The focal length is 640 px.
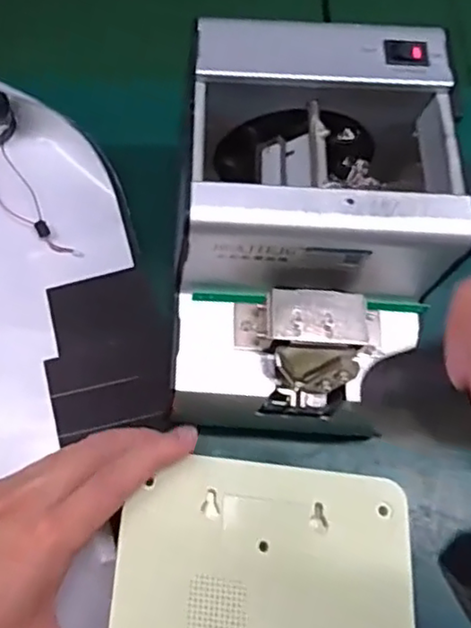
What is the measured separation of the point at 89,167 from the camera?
1.428 feet

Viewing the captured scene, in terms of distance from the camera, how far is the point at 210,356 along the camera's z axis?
322 mm

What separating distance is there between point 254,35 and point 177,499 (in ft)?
0.767

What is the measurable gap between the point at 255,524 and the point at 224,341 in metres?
0.090

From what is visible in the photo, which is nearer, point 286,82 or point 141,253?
point 286,82

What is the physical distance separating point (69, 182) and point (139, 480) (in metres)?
0.221

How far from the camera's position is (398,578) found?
12.74 inches

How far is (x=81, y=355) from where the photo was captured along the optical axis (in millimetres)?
391

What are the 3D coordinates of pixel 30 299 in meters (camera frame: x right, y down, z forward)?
(-0.134, -0.009, 0.396)

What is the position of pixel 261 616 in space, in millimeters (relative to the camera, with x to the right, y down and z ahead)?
(9, 139, 308)

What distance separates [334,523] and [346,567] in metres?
0.020

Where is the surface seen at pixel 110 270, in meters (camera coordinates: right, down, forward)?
(-0.084, -0.029, 0.413)

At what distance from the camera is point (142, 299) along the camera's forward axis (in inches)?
15.95

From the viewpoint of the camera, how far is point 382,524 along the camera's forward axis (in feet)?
1.085

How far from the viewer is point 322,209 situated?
0.936 feet

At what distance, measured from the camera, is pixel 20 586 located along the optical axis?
277 mm

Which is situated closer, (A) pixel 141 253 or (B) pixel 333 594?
(B) pixel 333 594

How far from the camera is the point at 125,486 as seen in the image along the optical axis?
1.001 feet

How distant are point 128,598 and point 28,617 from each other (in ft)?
0.154

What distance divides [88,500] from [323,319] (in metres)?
0.141
